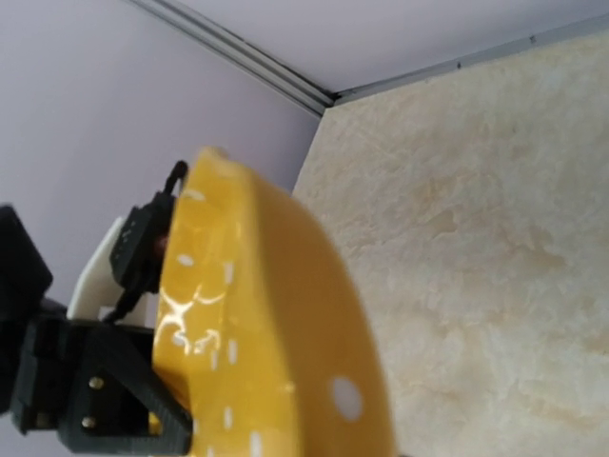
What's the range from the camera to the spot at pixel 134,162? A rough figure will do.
27in.
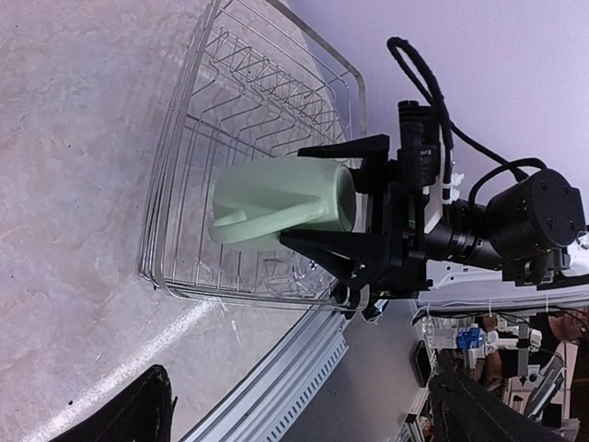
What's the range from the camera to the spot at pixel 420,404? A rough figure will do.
32in.
